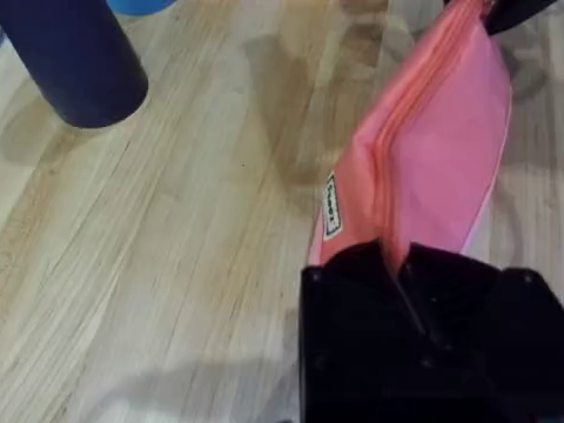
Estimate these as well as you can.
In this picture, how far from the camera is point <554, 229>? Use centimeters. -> 27.8 cm
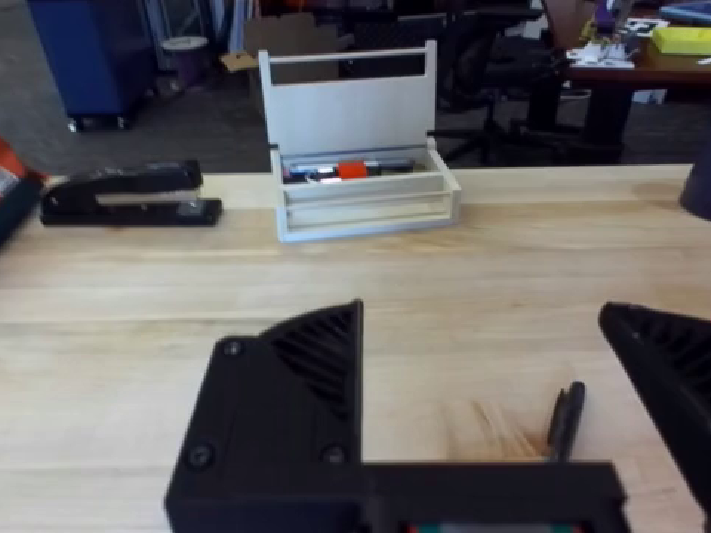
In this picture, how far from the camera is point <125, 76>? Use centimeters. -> 330.9 cm
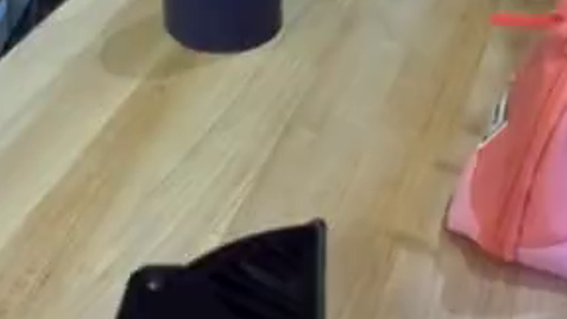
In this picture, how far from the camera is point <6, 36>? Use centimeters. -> 190.1 cm
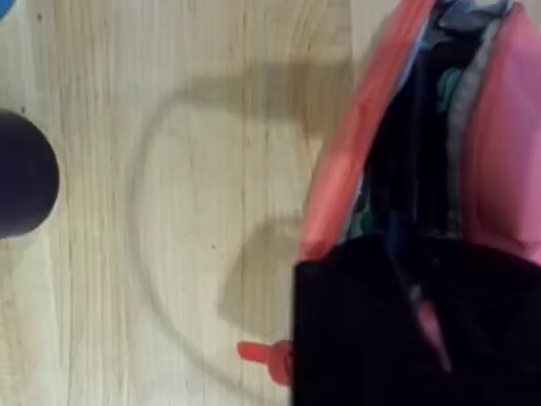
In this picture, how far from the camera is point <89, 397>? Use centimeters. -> 29.0 cm
